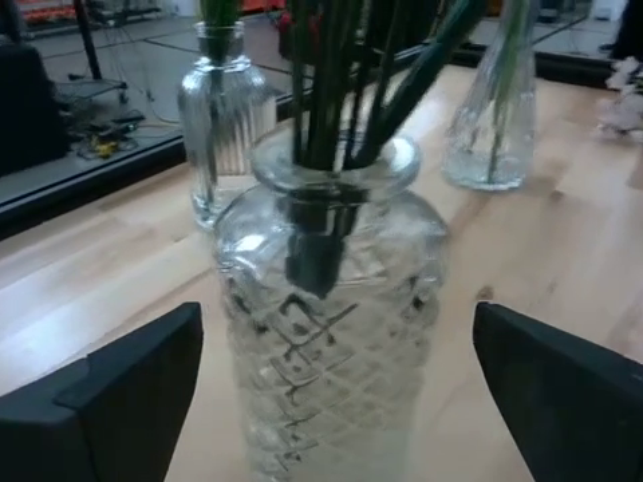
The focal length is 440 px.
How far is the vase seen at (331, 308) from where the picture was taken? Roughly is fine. approximately 4 inches
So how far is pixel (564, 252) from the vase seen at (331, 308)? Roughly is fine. approximately 10 inches
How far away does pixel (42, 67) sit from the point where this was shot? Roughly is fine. approximately 83 inches
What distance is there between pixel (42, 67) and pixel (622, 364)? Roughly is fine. approximately 104 inches
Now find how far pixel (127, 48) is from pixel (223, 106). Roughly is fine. approximately 168 inches
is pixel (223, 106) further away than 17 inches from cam no
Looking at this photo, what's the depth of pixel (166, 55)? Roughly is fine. approximately 162 inches
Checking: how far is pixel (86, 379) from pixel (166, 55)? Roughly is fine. approximately 184 inches
